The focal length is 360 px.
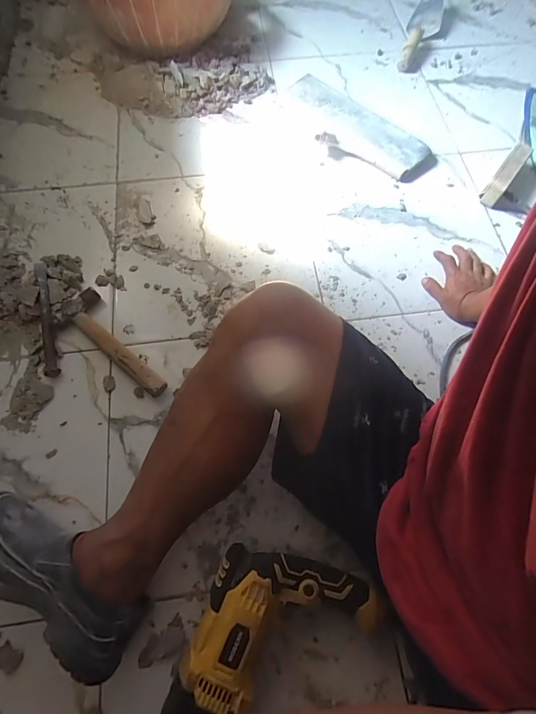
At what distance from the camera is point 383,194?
31.14 inches

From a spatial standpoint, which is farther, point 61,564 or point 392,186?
point 392,186

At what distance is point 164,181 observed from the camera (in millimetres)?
803

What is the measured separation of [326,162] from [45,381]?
74.3cm

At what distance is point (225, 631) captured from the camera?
448 millimetres

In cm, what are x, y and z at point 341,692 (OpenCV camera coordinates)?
(9.7, 44.3, 50.3)

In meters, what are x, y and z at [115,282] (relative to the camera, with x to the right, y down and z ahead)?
(-0.300, -0.149, 0.705)

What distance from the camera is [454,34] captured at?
3.196ft

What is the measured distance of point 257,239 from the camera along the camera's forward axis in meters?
0.74

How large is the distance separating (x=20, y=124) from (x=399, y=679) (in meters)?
1.30

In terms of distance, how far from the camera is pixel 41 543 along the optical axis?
0.47 metres

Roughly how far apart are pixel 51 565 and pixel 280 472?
0.991ft

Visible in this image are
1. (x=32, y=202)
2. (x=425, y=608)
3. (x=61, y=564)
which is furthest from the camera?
(x=32, y=202)

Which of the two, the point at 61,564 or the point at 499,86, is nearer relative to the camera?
the point at 61,564

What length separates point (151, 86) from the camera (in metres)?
0.85

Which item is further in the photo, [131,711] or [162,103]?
[162,103]

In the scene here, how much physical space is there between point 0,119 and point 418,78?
1.04 m

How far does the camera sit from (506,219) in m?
0.76

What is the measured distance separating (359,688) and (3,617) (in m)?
0.50

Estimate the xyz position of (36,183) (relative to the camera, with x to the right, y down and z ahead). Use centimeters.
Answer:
(-50.9, -38.2, 77.6)

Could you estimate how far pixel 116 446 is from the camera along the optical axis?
60.5 cm

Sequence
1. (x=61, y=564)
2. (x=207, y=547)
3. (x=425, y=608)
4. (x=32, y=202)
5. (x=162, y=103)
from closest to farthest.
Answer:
(x=425, y=608) < (x=61, y=564) < (x=207, y=547) < (x=32, y=202) < (x=162, y=103)

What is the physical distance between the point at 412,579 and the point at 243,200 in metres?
0.73
